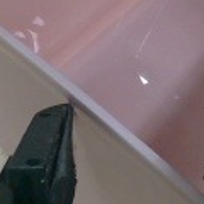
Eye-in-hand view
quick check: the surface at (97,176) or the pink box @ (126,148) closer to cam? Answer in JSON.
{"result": "pink box @ (126,148)"}
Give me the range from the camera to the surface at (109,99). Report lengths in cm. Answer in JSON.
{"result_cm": 25}
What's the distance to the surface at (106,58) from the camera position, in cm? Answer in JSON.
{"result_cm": 26}
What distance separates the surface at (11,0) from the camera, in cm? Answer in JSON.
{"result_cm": 19}
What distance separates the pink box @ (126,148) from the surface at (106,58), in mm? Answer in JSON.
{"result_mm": 170}
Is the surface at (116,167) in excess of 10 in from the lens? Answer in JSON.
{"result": false}
